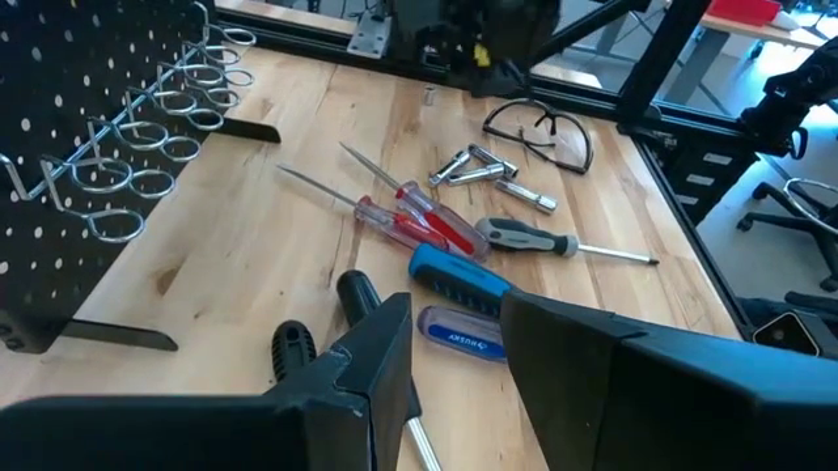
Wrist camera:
Q1. Are my fingertips within 500mm of the black ribbed screwdriver handle seen at 356,289? Yes or no?
A1. yes

Q2. Is the fingertip distance to the blue handle seen at 449,274 shorter than 100mm? Yes or no?
A2. no

